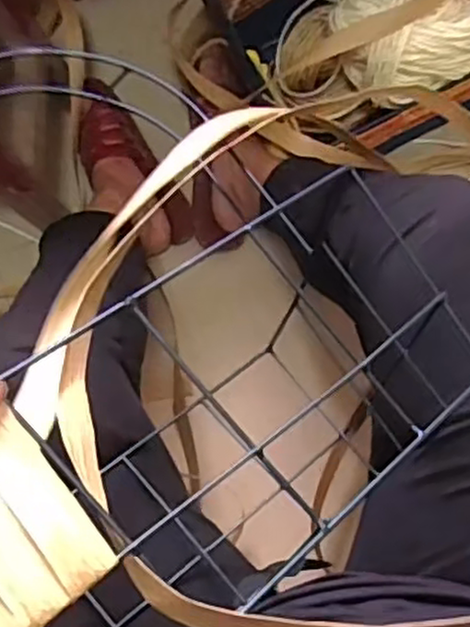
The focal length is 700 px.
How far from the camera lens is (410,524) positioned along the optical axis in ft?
1.49

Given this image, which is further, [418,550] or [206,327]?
[206,327]

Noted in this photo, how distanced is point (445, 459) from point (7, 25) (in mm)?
675

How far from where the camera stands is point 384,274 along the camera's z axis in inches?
20.17

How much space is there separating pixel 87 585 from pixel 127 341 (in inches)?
16.06

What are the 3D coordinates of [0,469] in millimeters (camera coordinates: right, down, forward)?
(-100, 67, 296)

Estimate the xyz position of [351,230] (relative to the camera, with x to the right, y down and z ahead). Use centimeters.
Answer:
(9.4, -6.6, 57.2)

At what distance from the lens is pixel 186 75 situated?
0.90 meters

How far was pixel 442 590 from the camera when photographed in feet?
1.36

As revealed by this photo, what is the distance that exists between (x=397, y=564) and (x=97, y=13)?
90.1cm

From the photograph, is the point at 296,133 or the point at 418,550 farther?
the point at 296,133

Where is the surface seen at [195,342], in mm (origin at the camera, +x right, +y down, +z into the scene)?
(-51, 39, 927)

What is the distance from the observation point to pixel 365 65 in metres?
0.79

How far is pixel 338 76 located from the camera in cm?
86.8

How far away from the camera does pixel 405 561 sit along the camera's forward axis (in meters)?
0.45

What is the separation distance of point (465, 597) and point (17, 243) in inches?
30.67

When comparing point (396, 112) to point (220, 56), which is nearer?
point (396, 112)

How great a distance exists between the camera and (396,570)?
449mm

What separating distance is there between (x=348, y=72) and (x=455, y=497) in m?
0.58

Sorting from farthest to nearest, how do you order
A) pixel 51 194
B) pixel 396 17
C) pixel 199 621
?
pixel 51 194 → pixel 396 17 → pixel 199 621

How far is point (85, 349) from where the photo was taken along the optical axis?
0.41m

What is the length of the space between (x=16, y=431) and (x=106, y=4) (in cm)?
89.3

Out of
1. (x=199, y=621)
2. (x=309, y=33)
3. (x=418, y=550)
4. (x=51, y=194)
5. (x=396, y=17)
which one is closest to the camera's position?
(x=199, y=621)
